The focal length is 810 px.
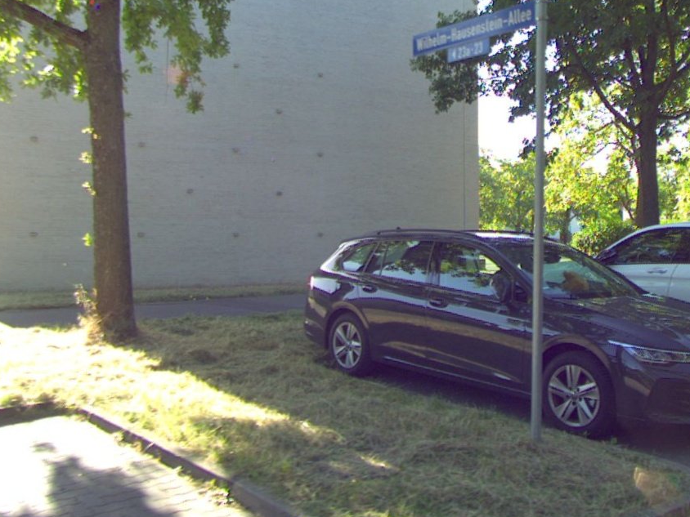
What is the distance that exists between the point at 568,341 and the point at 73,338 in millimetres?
5270

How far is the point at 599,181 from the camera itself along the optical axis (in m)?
34.8

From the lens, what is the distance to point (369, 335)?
7.94 m

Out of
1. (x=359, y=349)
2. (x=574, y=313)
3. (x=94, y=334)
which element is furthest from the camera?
(x=94, y=334)

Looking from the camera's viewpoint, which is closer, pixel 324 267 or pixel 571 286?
pixel 571 286

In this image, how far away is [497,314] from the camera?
6.65 metres

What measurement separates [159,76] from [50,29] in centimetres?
1239

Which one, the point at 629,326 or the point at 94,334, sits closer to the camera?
the point at 629,326

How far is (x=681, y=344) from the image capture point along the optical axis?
5689 millimetres

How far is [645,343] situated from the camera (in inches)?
230

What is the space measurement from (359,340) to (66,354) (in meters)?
2.89

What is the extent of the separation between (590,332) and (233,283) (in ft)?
53.1

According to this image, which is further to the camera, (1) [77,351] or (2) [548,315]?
(1) [77,351]

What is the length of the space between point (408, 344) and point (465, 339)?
0.73m

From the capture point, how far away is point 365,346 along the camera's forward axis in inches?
315

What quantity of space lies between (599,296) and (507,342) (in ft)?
2.66

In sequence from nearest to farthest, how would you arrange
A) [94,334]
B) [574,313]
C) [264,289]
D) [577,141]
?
[574,313]
[94,334]
[264,289]
[577,141]

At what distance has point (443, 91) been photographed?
1700 cm

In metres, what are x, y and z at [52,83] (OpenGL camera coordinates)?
(-3.19, 1.84, -8.82)

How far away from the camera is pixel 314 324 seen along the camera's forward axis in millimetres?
8804

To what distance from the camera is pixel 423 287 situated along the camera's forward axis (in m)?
7.36

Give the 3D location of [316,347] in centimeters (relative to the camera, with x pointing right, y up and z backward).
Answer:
(-29, -89, -849)

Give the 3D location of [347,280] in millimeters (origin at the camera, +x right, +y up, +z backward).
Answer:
(35, -216, -8260)
